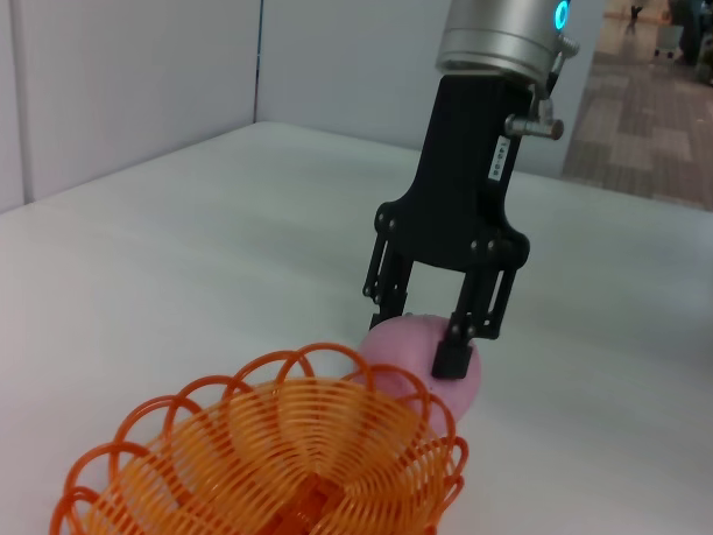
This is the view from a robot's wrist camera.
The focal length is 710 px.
please estimate depth for point <424, 227>

around 0.334 m

Estimate the camera's range to point <164, 377>.

around 0.398 m

What's the distance from my viewpoint to point <700, 456>?

around 0.393 m

Who's closer to the camera, point <654, 483> or point <240, 330>?

point <654, 483>

Checking: how far is point <485, 92> from my camera right now?

around 0.316 m

Range to point <26, 448>?

around 0.336 m

What's the as-the-crow-flies distance from point <26, 448> to point <240, 330>?

around 0.149 m

